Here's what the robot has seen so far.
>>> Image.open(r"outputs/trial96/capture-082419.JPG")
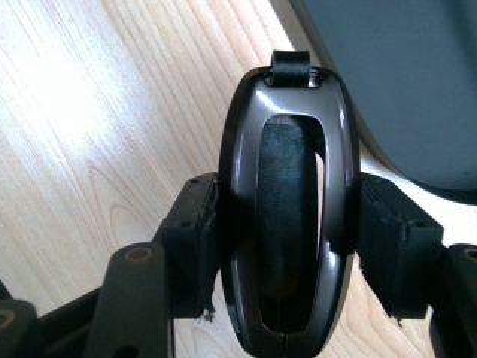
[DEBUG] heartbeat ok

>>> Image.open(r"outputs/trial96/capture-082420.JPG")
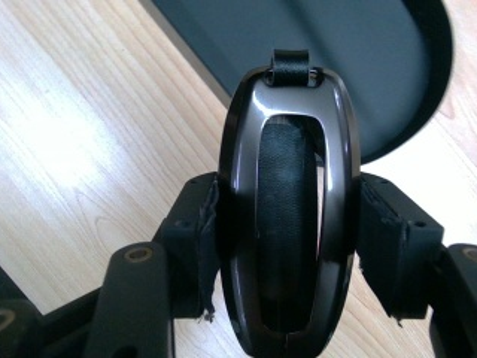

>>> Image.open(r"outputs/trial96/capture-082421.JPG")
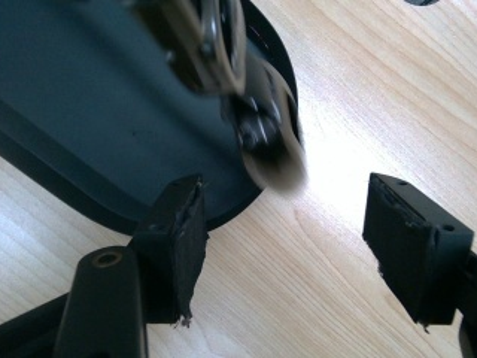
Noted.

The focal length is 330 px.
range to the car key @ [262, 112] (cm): 9
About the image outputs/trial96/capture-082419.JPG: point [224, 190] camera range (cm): 9
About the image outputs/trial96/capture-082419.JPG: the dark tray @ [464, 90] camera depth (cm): 18
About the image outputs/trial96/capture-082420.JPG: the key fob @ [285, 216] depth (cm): 9
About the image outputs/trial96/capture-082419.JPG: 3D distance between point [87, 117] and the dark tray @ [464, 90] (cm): 22
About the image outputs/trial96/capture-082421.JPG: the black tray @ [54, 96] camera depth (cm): 21
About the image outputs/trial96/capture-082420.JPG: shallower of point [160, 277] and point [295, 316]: point [160, 277]
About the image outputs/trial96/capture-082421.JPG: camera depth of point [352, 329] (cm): 22
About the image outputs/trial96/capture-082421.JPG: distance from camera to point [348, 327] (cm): 22
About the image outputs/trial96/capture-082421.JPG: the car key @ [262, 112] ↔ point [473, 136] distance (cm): 21
